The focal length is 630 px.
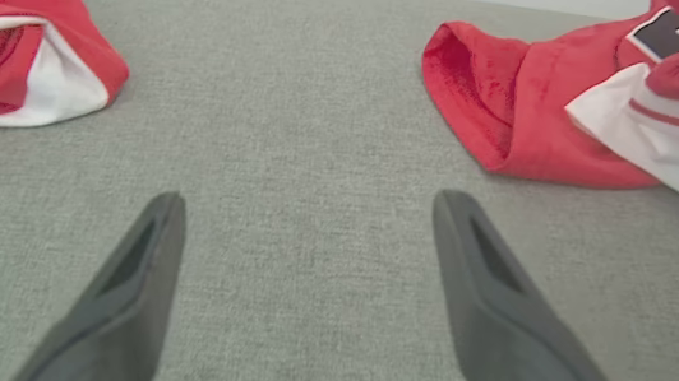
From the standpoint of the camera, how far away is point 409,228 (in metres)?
0.255

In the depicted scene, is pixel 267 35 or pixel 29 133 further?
pixel 267 35

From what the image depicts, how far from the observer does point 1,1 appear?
270 mm

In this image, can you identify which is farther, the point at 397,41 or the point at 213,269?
the point at 397,41

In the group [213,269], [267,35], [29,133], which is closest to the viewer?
[213,269]

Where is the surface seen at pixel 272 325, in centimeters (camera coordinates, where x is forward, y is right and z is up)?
(21.5, -2.4, -4.7)

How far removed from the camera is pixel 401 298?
230mm

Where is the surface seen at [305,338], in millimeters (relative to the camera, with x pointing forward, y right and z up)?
(214, -12, -51)

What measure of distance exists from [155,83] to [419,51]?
15.9cm

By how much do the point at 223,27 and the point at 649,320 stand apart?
0.889 ft

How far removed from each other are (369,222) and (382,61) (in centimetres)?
13.5

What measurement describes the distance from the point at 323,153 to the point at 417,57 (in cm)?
11.9

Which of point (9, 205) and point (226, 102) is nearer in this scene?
point (9, 205)

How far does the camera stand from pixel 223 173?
26.4cm

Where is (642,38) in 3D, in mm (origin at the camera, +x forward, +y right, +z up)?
(344, 164, 82)

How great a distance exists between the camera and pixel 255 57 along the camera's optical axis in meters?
0.343

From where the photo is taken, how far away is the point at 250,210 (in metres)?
0.250

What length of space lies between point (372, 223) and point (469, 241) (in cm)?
15.8

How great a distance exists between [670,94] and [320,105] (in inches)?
6.16

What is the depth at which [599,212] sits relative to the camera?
279mm

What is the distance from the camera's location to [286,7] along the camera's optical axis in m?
0.412

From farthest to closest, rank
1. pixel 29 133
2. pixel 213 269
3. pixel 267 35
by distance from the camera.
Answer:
pixel 267 35, pixel 29 133, pixel 213 269

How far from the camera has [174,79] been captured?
0.312m
